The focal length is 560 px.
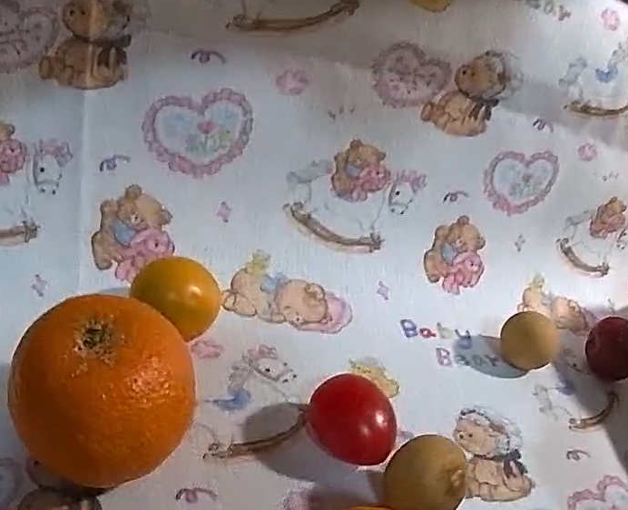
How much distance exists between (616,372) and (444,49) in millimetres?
148

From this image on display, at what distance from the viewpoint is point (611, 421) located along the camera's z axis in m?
0.19

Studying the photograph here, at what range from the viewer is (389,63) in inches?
7.27

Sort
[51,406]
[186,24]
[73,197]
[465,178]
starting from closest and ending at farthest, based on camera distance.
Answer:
[51,406]
[186,24]
[73,197]
[465,178]

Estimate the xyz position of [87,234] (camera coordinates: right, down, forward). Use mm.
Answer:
(-81, -11, 190)

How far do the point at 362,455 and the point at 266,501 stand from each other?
1.17 inches

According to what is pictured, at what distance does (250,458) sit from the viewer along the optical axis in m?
0.15

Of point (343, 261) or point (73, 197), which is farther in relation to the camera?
point (343, 261)

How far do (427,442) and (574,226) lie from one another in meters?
0.16

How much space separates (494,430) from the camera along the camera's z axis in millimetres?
177

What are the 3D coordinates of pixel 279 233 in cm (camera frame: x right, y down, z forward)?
(-1.3, -0.8, 21.2)

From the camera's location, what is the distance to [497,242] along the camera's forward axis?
24.1 cm

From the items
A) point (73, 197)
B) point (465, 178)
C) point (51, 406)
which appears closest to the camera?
point (51, 406)

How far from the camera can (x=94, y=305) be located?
132 millimetres

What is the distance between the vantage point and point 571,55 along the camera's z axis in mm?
191

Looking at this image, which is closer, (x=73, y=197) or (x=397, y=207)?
(x=73, y=197)

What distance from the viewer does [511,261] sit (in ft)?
0.81

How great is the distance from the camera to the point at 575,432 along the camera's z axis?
0.18 m

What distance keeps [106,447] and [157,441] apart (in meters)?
0.01

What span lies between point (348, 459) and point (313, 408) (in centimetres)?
1.7

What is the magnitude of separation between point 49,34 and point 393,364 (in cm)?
16.3

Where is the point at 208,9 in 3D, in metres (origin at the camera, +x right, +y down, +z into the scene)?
(-0.033, -0.078, 0.161)
